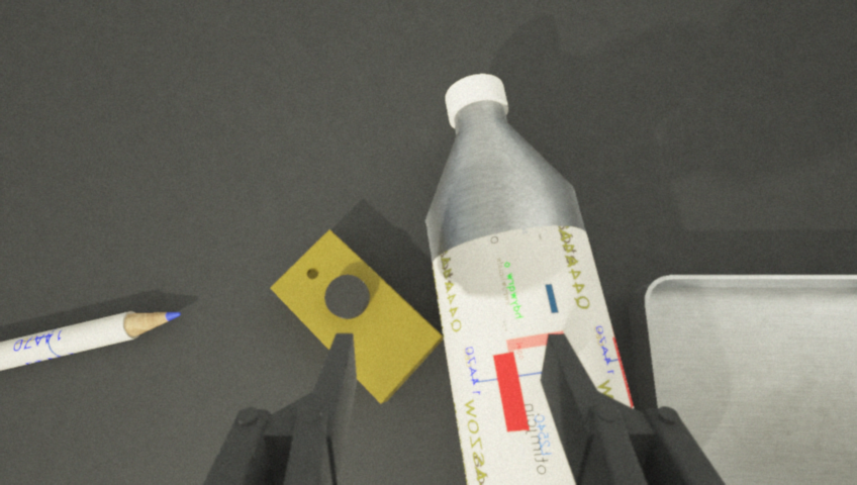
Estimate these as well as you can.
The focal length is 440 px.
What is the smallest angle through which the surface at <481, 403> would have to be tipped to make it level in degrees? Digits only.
44

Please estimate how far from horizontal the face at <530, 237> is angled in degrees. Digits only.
8

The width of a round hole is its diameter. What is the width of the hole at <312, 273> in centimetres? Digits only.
0.6

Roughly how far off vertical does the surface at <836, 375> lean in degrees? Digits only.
90

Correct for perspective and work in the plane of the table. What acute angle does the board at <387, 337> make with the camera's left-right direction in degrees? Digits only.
43

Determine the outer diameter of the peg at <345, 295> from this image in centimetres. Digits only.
2.1

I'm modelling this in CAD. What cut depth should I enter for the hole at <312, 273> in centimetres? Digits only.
0.3

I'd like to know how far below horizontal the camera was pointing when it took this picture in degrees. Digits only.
73

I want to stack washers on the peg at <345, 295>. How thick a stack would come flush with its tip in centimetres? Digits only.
0.6

